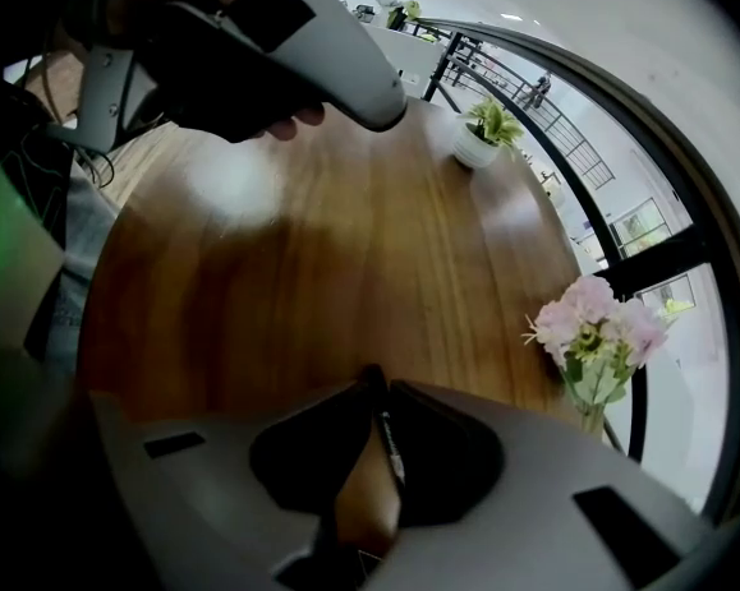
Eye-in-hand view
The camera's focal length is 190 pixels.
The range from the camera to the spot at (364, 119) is 0.062 m.
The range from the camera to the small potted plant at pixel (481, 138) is 0.165 m.
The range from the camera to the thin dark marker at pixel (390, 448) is 0.104 m.
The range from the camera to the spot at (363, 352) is 0.116 m.
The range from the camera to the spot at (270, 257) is 0.120 m.
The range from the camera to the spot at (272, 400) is 0.098 m.
